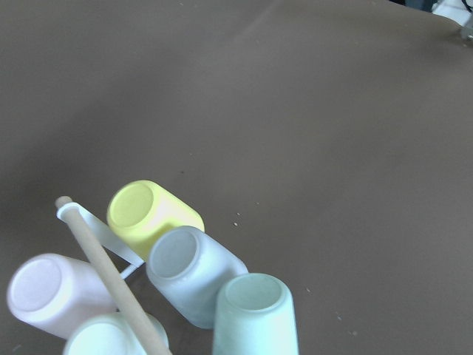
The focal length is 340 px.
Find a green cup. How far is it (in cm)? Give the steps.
Pixel: (255, 319)
Endpoints: (216, 314), (293, 314)
Apparent size = 293 − 216 = 77 px
Real size ≈ 5.8 cm
Depth = focal length × real size / apparent size = 340 × 5.8 / 77 = 25.6 cm
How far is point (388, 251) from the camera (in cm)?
40.1
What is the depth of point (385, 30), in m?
0.578
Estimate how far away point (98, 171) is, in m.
0.539
